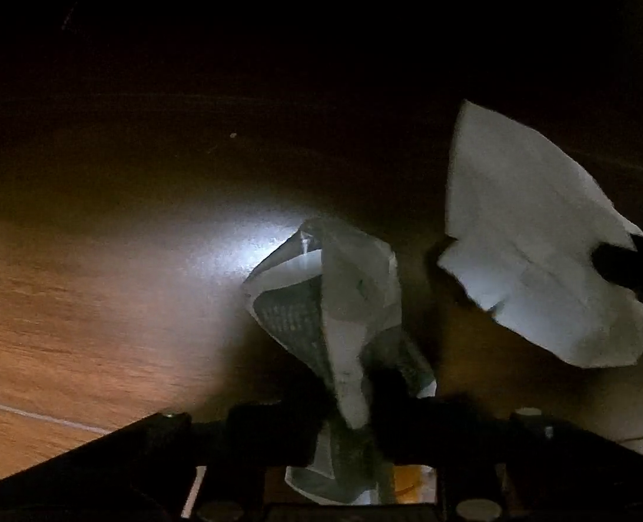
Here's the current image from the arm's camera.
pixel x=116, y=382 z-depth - 175 millimetres.
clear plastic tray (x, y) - No clear plastic tray visible.
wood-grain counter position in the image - x=31, y=308
